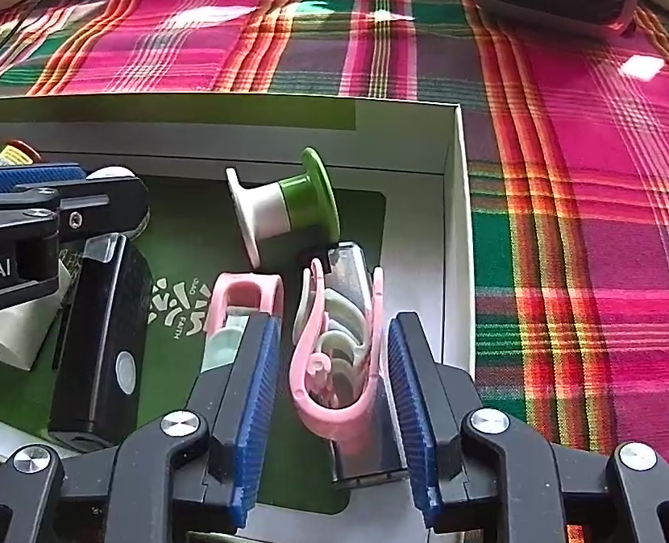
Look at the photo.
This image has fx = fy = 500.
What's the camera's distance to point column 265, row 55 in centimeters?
25.7 centimeters.
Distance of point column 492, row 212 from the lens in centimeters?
18.5 centimeters.
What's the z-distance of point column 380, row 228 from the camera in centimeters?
17.9 centimeters.
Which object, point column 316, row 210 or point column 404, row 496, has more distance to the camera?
Point column 316, row 210.
